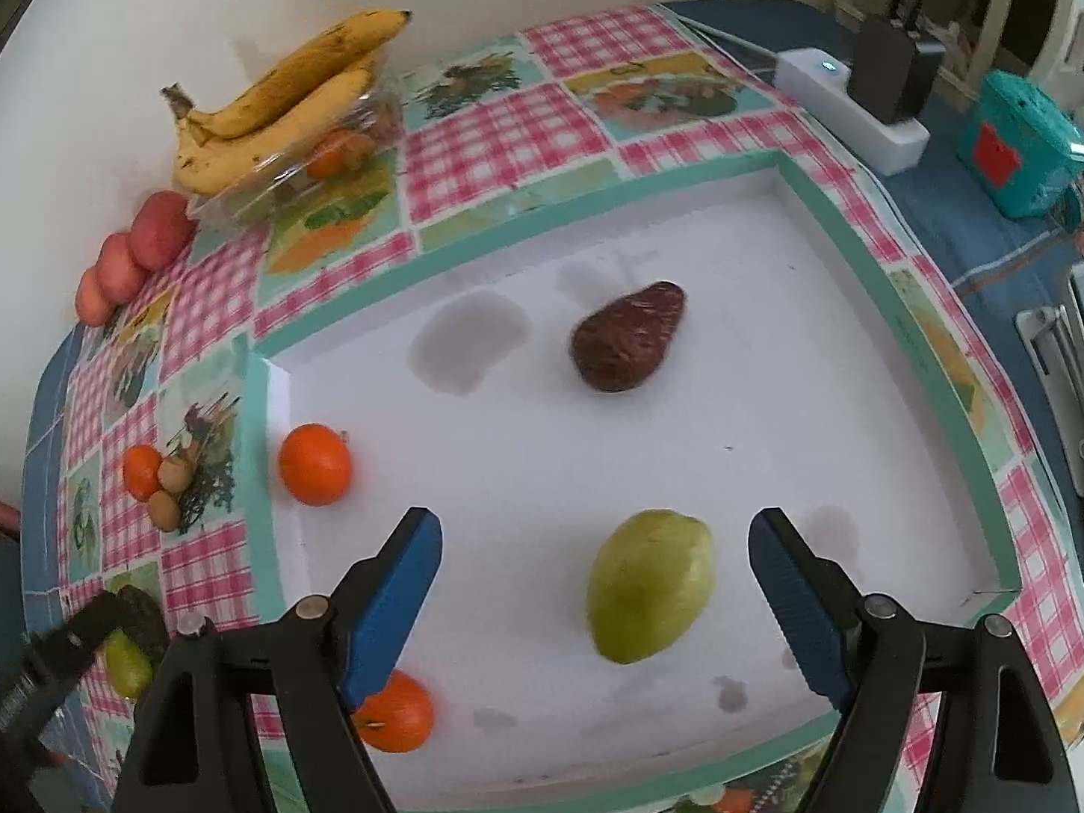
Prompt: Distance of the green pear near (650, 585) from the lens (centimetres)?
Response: 12.3 cm

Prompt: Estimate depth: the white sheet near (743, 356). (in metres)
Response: 0.183 m

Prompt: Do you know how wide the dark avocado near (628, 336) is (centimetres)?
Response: 3.1 cm

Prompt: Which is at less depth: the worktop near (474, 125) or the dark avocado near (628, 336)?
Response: the dark avocado

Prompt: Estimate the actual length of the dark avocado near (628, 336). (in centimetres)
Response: 4.8 cm

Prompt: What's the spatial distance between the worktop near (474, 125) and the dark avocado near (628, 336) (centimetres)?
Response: 21.8 cm

